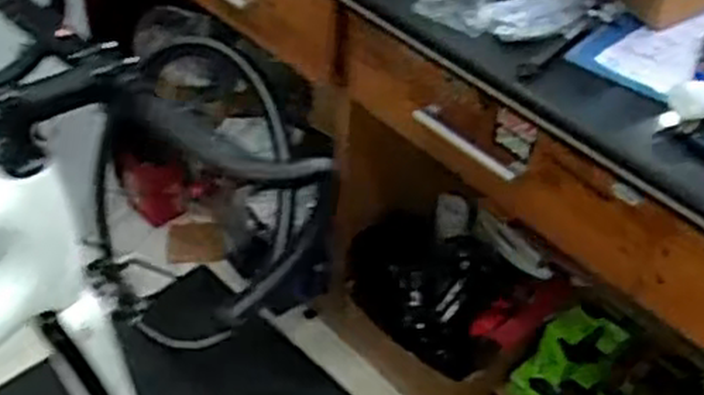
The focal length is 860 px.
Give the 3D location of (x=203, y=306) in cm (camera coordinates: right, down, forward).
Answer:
(-31.7, 23.4, 183.5)

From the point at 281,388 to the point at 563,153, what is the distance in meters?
0.902

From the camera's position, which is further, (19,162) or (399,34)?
(399,34)

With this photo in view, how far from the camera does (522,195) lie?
1.157 metres

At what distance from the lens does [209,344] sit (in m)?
1.778

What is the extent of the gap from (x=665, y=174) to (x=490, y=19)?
341mm

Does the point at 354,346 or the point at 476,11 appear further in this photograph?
the point at 354,346

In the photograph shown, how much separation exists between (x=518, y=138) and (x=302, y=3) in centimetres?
39.4

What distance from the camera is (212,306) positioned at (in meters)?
1.839

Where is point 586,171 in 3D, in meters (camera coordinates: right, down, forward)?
(0.296, -0.033, 1.090)

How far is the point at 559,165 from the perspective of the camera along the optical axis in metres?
1.119

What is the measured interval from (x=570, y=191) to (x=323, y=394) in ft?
2.763

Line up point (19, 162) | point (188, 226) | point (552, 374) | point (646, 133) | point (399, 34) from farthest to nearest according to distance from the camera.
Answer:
point (188, 226) > point (552, 374) > point (399, 34) > point (646, 133) > point (19, 162)

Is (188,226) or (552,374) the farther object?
(188,226)

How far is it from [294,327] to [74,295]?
3.342 feet

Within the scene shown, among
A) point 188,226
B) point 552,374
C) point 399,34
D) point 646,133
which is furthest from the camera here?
point 188,226

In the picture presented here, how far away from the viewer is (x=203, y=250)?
85.73 inches

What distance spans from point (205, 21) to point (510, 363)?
0.926 metres

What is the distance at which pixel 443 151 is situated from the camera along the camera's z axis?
1274mm

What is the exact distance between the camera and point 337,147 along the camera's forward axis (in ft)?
5.886

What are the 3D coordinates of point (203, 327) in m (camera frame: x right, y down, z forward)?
(-0.311, 0.274, 1.803)

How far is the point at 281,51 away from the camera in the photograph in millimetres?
1467

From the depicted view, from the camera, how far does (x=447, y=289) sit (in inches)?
66.03
